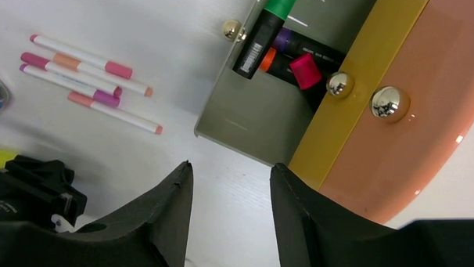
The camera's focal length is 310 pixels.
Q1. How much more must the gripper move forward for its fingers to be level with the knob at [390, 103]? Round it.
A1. Approx. 5 centimeters.

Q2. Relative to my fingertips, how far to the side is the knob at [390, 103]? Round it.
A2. Right by 9 centimeters.

